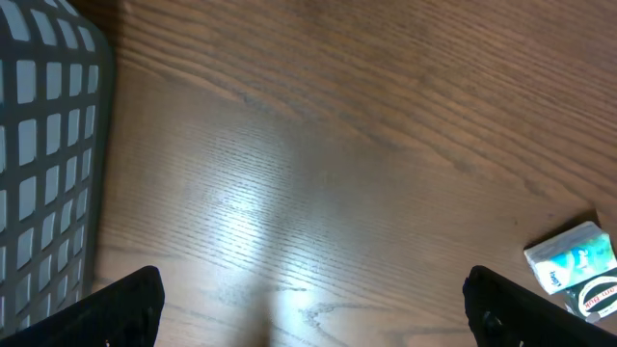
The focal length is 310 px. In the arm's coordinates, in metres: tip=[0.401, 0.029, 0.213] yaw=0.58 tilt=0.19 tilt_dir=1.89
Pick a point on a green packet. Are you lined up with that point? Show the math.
Green packet: at (573, 256)
Going straight down, the gripper lands at: (297, 149)
Offset right in the picture ~ 0.288 m
Offset up in the picture ~ -0.110 m
Picture right, in the arm's axes = (cos(yaw), sin(yaw)) = (cos(0.58), sin(0.58)) = (0.836, 0.548)
Picture up, in the arm's axes = (-sin(yaw), cos(yaw)) = (-0.548, 0.836)
Move = offset right * picture right + offset up * picture up = 0.288 * (0.836, 0.548) + (-0.110) * (-0.548, 0.836) = (0.301, 0.066) m
Goal = tip + move = (0.401, 0.029) + (0.301, 0.066) = (0.702, 0.095) m
Distance to move = sqrt(0.301**2 + 0.066**2) = 0.308 m
Lined up (within 0.02 m)? 0.308 >= 0.02, so no
